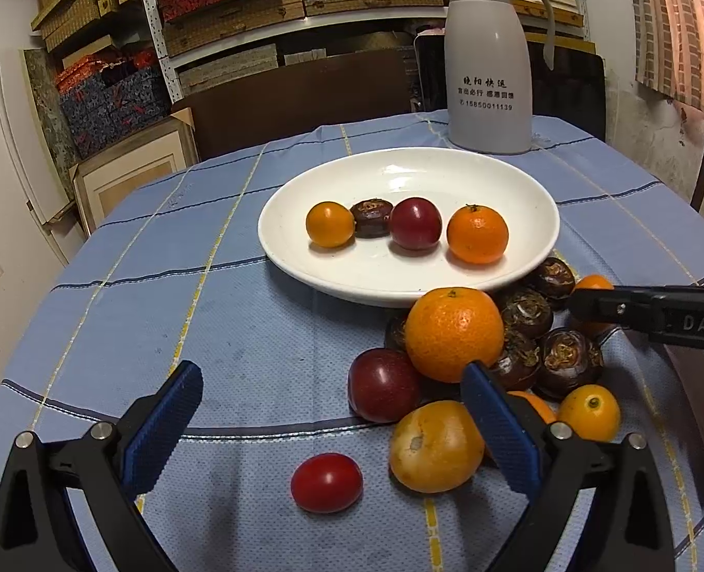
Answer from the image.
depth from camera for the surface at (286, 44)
Approximately 928 millimeters.
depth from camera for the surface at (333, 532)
Approximately 114 millimeters.
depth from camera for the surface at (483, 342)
Approximately 123 millimeters.
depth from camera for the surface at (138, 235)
Approximately 376 millimeters.
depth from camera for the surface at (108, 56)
Approximately 848 millimeters.
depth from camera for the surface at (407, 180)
Approximately 343 millimeters.
